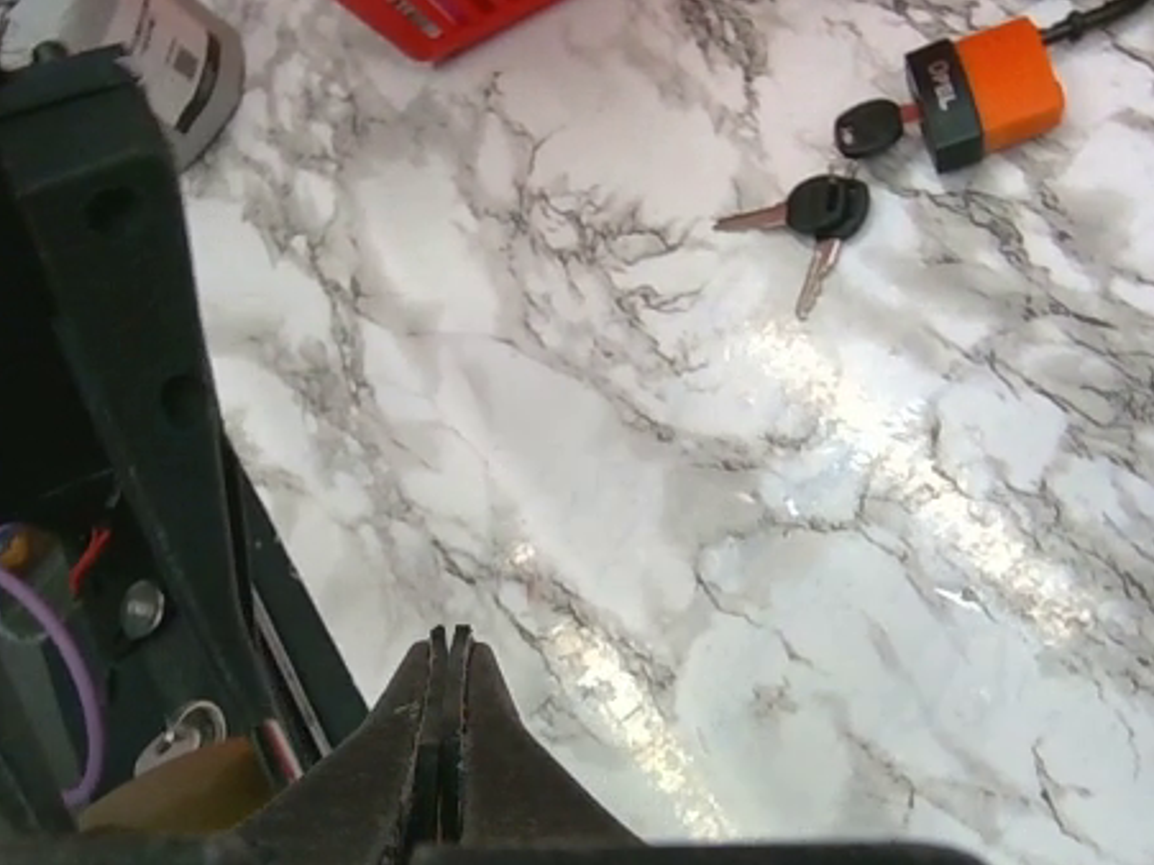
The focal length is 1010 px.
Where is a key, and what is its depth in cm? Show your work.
Position in the image: (873, 126)
Edge pixels: (835, 129), (904, 129)
Span in pixels = 904 - 835 = 69 px
True span: about 2.4 cm
Depth = focal length * true span / span in pixels = 1010 * 2.4 / 69 = 35.1 cm
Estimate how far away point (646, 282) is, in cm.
41.5
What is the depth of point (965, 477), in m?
0.34
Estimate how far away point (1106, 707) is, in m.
0.30
